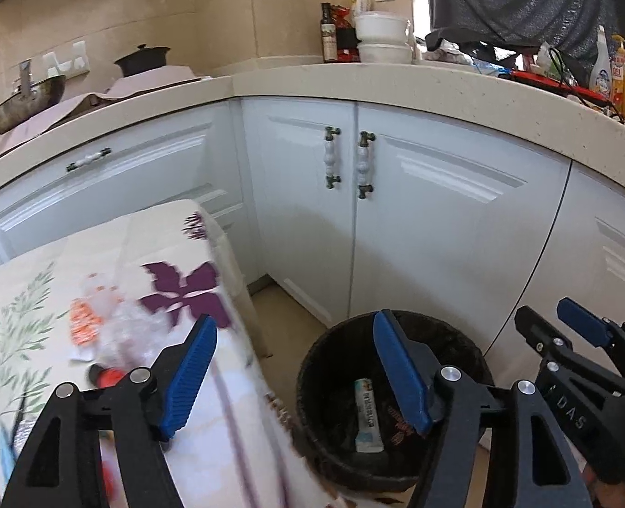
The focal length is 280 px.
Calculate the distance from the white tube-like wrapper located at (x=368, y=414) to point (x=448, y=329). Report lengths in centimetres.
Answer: 18.9 centimetres
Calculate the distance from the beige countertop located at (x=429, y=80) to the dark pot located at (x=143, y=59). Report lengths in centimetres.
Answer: 84.9 centimetres
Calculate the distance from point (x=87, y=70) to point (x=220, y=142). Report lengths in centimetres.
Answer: 74.2 centimetres
